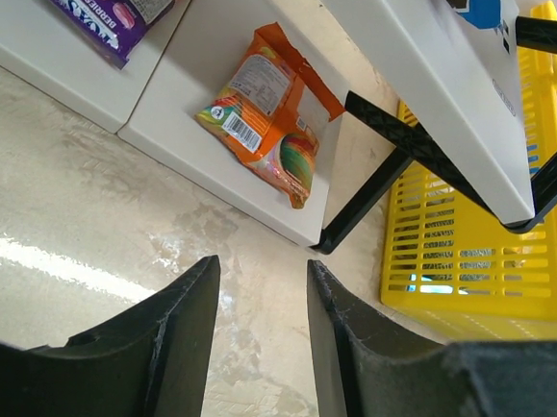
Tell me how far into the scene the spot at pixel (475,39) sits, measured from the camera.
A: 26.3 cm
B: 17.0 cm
A: 26.3 cm
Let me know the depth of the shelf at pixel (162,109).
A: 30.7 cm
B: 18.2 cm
A: 30.7 cm
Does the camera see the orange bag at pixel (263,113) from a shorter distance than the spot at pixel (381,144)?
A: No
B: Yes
B: Yes
